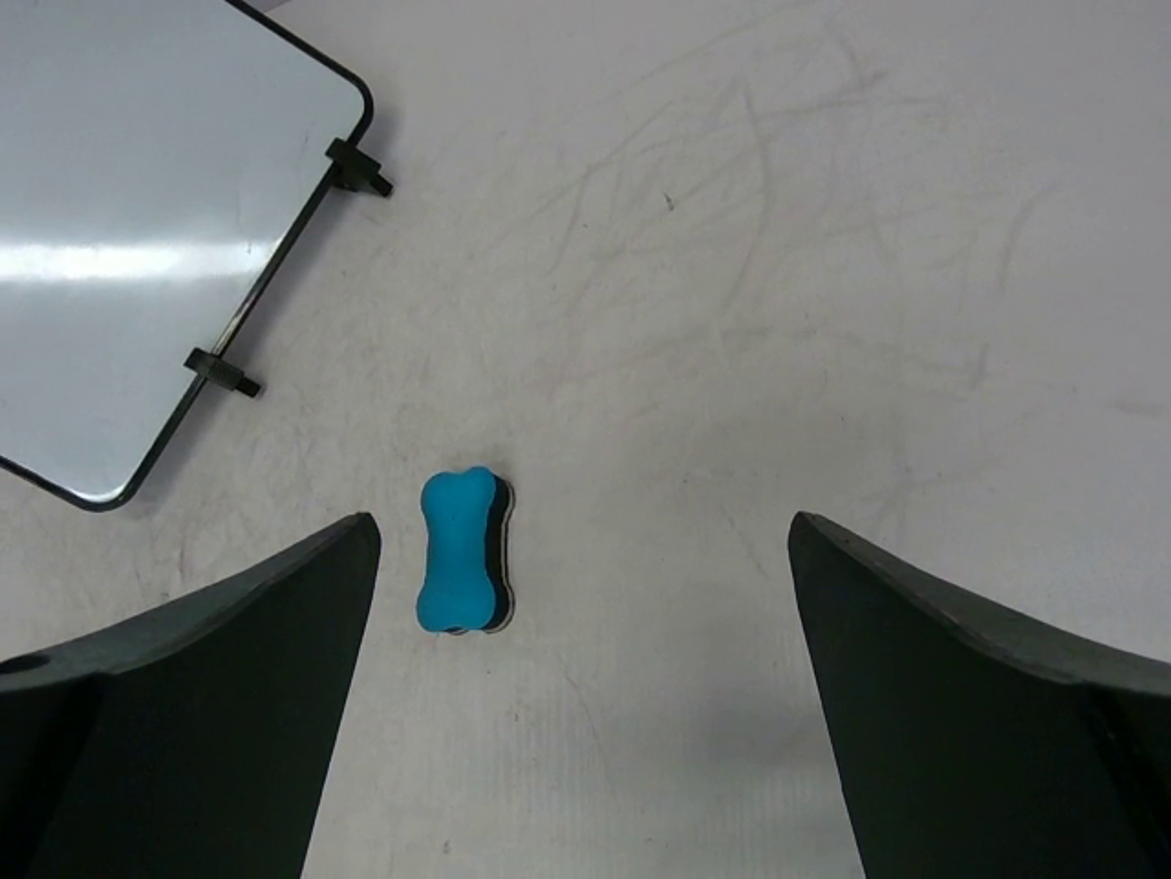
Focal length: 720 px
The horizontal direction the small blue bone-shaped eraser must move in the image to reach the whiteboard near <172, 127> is left.
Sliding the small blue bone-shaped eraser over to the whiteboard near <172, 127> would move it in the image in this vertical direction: up.
